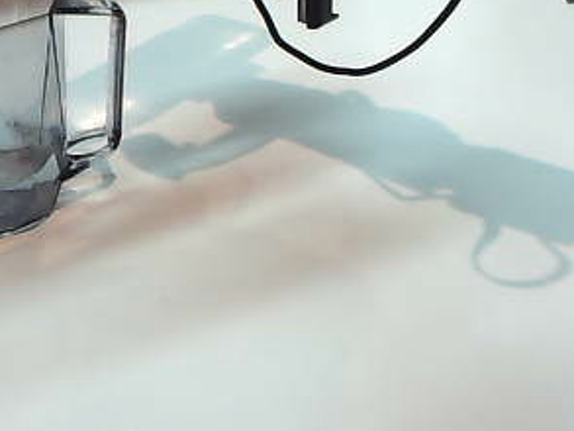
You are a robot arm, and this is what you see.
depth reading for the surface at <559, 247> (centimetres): 42.2
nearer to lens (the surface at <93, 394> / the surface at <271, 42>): surface at <93, 394>
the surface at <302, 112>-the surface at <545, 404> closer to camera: surface at <545, 404>
